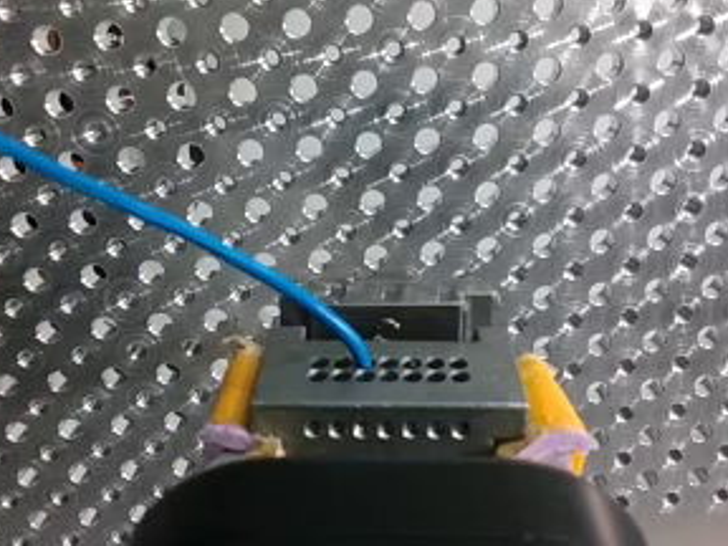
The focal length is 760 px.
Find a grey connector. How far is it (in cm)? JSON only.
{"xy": [393, 408], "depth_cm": 12.4}
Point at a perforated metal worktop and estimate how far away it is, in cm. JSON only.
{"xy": [726, 130], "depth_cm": 25.8}
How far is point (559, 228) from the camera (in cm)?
26.7
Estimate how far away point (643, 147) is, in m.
0.259
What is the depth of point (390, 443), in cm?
12.7
